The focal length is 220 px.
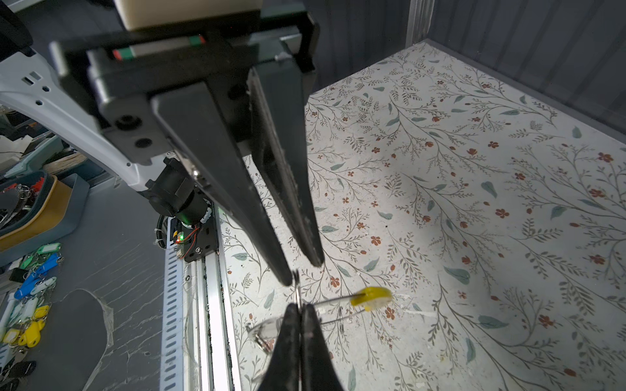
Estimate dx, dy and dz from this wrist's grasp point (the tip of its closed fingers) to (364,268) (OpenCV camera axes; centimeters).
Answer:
(10.3, 6.9, 26.3)

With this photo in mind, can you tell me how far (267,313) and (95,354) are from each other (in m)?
0.321

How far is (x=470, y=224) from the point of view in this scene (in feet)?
1.162

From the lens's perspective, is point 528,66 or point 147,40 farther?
point 528,66

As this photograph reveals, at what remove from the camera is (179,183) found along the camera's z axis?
0.399 metres

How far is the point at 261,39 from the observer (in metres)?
0.093

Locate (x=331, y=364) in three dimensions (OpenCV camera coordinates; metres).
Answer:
(0.009, 0.048, 0.065)

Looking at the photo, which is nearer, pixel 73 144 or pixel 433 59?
pixel 73 144

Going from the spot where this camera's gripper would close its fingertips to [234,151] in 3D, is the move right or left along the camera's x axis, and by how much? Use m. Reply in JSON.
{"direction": "left", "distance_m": 0.024}

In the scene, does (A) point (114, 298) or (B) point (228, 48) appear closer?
(B) point (228, 48)

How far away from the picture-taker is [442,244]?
0.348 meters

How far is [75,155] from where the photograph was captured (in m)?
0.654

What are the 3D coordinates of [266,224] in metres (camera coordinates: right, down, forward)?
(-0.014, 0.012, 0.085)

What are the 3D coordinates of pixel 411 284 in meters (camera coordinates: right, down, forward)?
(0.165, 0.132, 0.329)

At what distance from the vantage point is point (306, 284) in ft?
1.200

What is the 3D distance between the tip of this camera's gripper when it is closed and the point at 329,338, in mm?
272

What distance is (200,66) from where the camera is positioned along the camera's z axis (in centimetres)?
7.8

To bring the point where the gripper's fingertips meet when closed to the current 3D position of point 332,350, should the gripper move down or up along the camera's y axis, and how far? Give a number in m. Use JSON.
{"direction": "down", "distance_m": 0.161}

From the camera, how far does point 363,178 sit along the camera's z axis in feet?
1.485

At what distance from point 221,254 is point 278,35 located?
1.357 feet

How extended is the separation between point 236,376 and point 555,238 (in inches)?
19.60

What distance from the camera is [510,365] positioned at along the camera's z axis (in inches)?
10.22

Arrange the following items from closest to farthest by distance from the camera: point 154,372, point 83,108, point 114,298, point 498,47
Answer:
point 83,108 < point 154,372 < point 114,298 < point 498,47

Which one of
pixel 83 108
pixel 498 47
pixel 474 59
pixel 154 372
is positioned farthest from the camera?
pixel 474 59

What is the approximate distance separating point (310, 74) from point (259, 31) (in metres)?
0.031

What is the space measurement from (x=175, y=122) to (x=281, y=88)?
0.041 m

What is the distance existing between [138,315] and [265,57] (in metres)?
0.506
